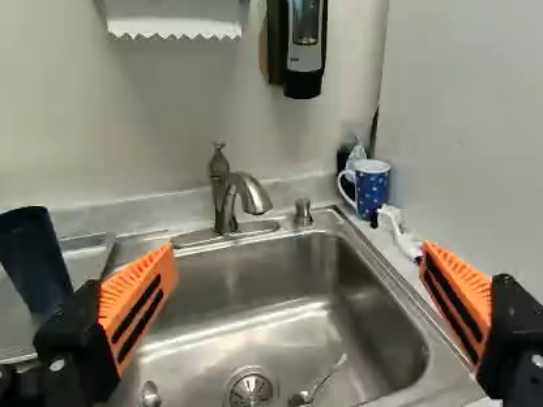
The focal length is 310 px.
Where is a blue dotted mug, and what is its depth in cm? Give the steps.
Location: (371, 174)
Edges: (347, 202), (389, 167)
Span in pixels = √((389 − 347)² + (202 − 167)²) = 55 px
Real span ≈ 14.5 cm
Depth = focal length × real span / span in pixels = 310 × 14.5 / 55 = 81.7 cm
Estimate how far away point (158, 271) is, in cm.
16.3
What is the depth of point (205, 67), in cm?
69.9
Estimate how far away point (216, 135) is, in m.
0.77
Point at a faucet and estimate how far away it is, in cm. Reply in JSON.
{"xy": [229, 183], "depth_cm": 61.9}
